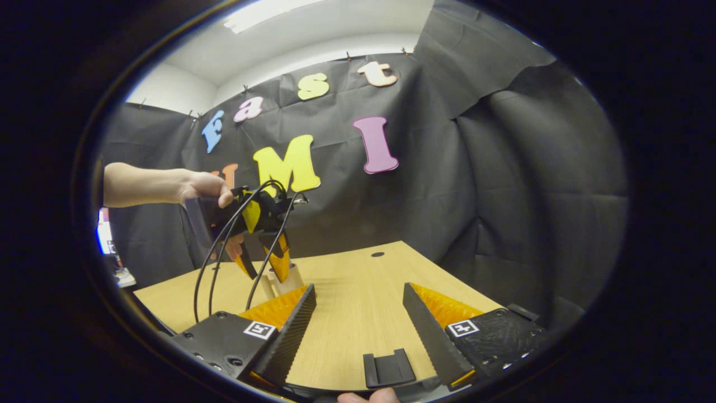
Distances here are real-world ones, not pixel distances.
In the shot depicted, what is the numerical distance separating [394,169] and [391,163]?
3.5 centimetres

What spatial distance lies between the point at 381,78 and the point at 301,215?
101.6 cm

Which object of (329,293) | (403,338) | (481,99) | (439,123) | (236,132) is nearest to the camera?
(403,338)

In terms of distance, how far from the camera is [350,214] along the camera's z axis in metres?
0.811

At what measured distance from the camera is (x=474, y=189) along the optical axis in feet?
2.387

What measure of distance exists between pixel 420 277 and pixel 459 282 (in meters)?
0.106

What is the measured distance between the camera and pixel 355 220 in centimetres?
81.3

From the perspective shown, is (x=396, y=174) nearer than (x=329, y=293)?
No

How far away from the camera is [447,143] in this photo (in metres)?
0.743

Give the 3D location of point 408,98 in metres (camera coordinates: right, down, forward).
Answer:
(0.262, -0.664, 0.783)

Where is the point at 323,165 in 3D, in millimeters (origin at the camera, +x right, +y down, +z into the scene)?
(-173, -219, 817)

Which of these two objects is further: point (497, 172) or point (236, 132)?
point (236, 132)

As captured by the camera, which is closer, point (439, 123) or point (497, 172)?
point (497, 172)

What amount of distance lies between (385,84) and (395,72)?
17.3cm

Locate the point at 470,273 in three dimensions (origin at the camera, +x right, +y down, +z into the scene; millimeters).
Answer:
(586, 402, 754)

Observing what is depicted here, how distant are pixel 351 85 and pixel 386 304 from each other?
119.2cm

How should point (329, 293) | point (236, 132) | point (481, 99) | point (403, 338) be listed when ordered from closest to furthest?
point (403, 338) < point (329, 293) < point (481, 99) < point (236, 132)

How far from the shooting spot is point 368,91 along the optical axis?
0.830 metres

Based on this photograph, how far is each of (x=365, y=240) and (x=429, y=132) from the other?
2.199 feet

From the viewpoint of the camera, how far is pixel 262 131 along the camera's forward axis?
2.874ft

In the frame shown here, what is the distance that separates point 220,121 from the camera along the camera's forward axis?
92.8 centimetres

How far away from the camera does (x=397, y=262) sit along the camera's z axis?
53.9 cm

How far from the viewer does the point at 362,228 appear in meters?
0.816
